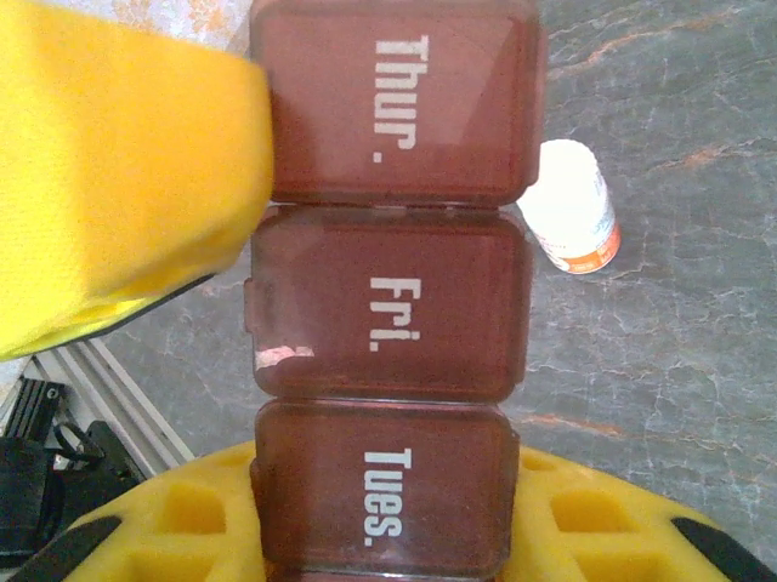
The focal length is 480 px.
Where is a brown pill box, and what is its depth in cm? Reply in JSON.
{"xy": [370, 488], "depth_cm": 7.1}
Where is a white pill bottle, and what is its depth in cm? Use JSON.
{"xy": [567, 211], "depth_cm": 22.4}
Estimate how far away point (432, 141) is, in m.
0.06
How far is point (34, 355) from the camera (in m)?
0.62
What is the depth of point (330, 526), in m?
0.07
